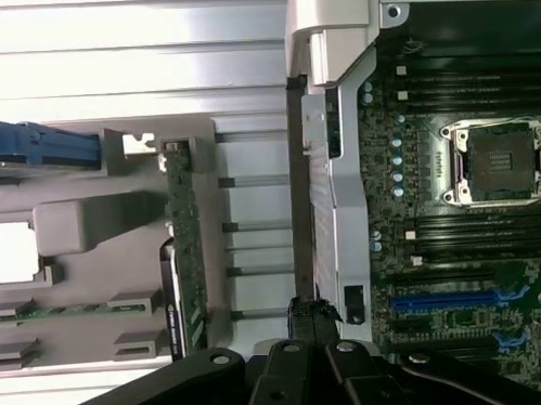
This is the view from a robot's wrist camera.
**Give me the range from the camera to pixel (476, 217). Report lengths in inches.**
Roughly 14.0 in.

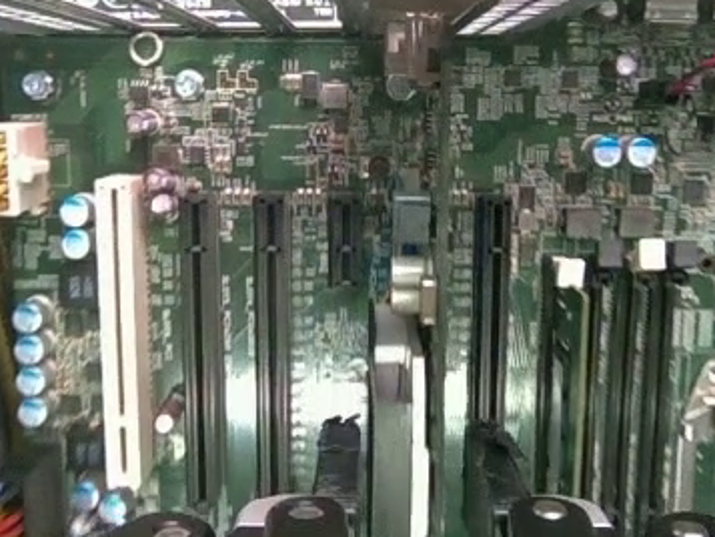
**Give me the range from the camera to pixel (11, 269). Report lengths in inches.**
Roughly 8.8 in.

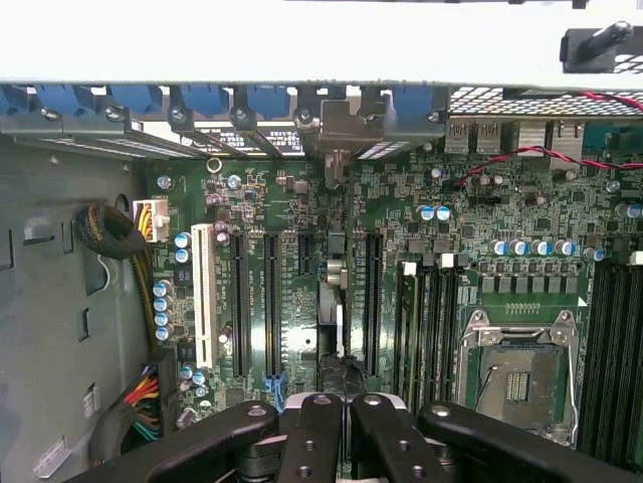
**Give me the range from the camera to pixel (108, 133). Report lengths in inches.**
Roughly 5.0 in.

